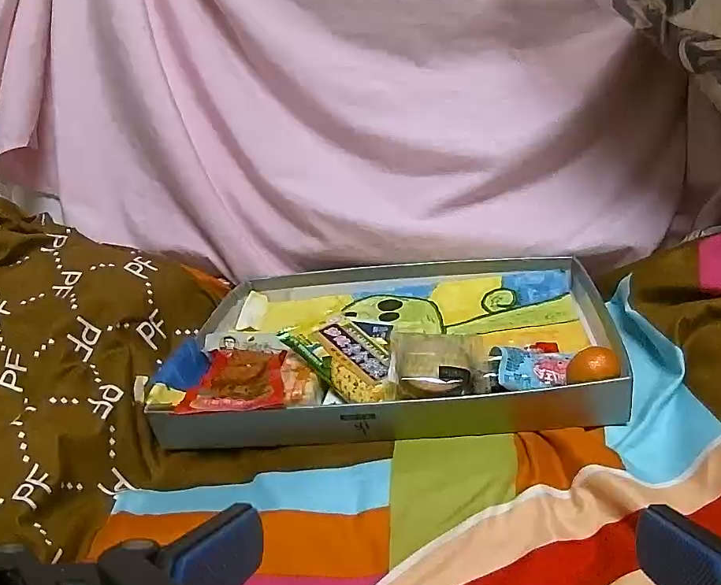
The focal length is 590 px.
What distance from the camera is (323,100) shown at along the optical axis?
63.6 centimetres

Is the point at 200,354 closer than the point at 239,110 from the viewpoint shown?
Yes

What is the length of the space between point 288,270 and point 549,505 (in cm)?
41.4

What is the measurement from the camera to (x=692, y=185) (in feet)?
1.918

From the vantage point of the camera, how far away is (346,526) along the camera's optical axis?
1.056 ft

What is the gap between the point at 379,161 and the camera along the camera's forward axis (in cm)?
63.3

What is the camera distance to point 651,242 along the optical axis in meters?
0.567

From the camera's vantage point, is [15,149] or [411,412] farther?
[15,149]

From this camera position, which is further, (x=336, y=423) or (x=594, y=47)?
(x=594, y=47)

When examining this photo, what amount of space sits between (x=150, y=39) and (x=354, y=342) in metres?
0.469

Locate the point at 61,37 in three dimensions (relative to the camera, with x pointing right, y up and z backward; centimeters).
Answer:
(-40.1, 34.2, -64.5)

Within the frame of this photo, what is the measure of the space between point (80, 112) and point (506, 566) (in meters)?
0.680

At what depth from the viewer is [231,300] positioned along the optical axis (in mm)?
596

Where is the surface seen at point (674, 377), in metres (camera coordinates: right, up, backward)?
(0.224, -0.057, -0.372)

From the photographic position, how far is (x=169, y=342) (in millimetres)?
503

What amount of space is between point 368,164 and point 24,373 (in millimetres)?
409

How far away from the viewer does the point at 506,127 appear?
0.608 m

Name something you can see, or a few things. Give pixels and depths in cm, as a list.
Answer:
- pink sheet (328,58): 63.9 cm
- striped cartoon bedsheet (525,531): 29.7 cm
